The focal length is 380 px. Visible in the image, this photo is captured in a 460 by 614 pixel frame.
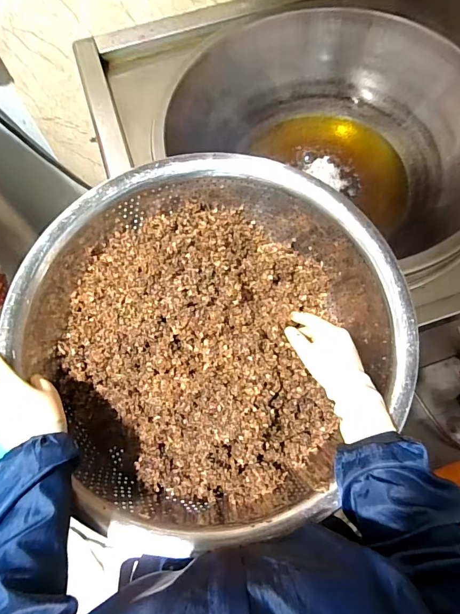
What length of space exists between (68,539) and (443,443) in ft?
4.449

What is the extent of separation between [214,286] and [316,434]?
0.279m

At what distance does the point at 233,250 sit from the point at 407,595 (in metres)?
0.514

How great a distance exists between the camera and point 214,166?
63.0cm

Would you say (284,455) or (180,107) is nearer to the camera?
(284,455)

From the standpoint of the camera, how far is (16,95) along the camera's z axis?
111.3 cm

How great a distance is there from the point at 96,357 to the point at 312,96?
946 millimetres

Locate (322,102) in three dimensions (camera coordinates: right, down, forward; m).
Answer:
(0.263, -0.563, 1.127)

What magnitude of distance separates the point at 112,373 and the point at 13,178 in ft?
3.280

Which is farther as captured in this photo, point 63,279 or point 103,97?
point 103,97

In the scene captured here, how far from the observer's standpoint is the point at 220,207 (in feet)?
2.251

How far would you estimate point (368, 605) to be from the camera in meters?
0.215

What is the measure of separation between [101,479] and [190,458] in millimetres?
128

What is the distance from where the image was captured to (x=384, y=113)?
1.083 metres

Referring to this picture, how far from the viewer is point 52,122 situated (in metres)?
1.206

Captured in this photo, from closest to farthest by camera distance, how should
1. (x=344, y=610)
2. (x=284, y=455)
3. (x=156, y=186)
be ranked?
(x=344, y=610), (x=284, y=455), (x=156, y=186)

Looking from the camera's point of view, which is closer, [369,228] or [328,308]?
[369,228]

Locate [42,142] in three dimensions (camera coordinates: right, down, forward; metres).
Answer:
(-0.583, -0.498, 1.250)

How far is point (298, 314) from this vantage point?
0.541 metres

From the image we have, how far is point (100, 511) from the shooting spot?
43.5 centimetres

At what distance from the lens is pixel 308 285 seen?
0.666m

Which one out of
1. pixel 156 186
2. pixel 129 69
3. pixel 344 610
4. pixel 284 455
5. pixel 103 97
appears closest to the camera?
pixel 344 610

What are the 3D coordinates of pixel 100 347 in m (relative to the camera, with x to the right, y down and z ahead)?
(-0.208, 0.070, 0.604)
